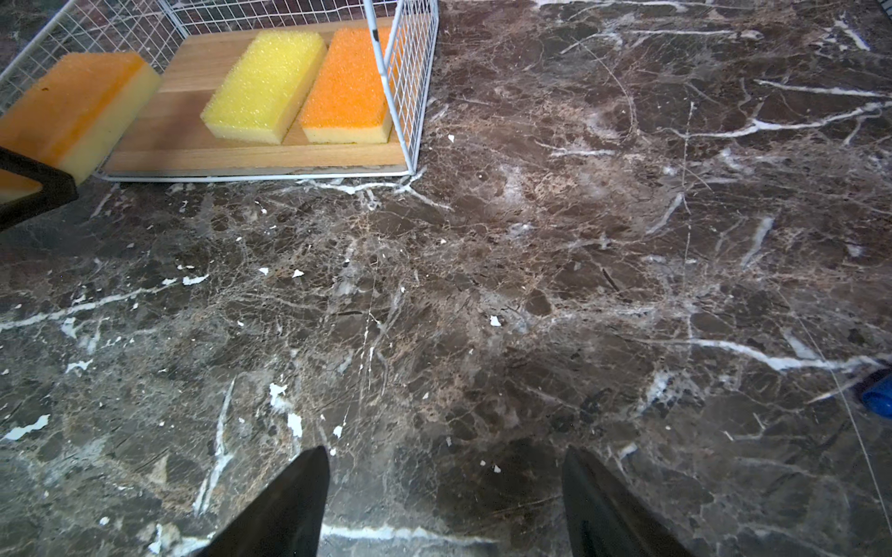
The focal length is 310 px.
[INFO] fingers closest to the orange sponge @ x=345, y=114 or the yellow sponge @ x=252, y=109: orange sponge
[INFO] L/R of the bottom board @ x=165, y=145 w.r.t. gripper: left
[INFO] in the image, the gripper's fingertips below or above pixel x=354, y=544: above
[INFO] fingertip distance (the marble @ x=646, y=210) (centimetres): 22
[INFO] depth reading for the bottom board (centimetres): 29
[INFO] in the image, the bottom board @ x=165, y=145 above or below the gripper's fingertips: above
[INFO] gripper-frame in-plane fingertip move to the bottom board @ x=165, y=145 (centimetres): 25 to the left, 7 up
